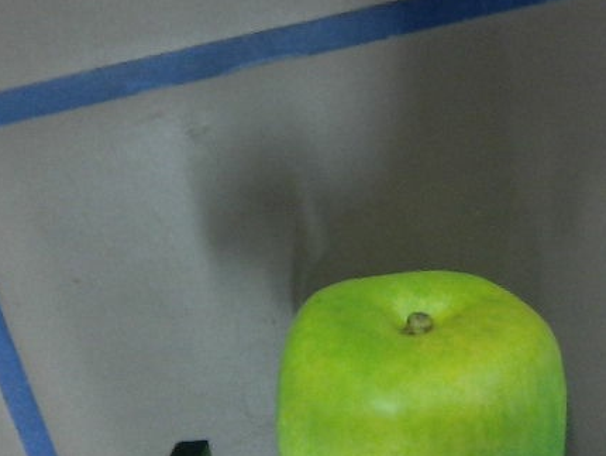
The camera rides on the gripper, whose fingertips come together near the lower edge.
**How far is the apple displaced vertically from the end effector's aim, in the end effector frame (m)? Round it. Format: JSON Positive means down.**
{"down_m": -0.02}

